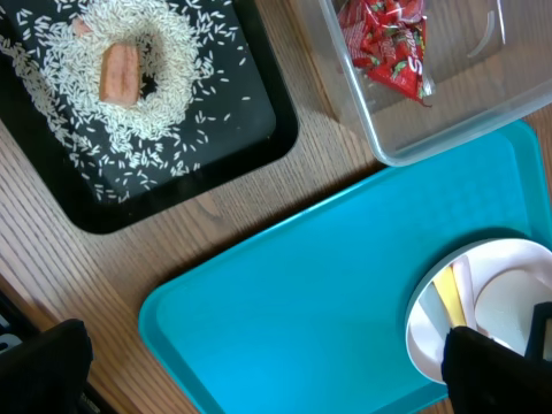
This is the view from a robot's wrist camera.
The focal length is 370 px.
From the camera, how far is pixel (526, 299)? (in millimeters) 374
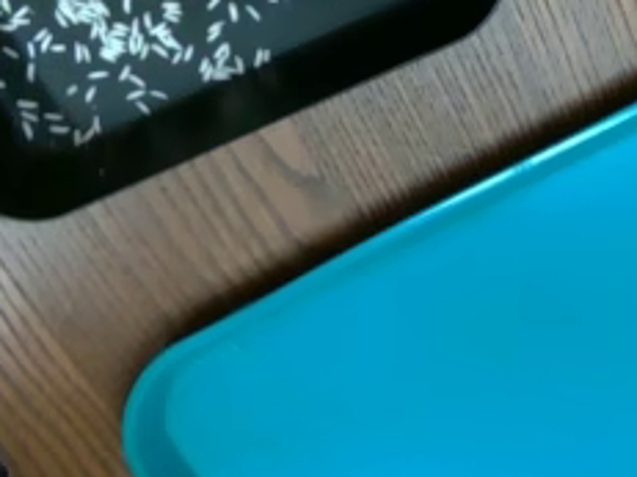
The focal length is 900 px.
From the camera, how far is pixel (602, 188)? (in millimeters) 342
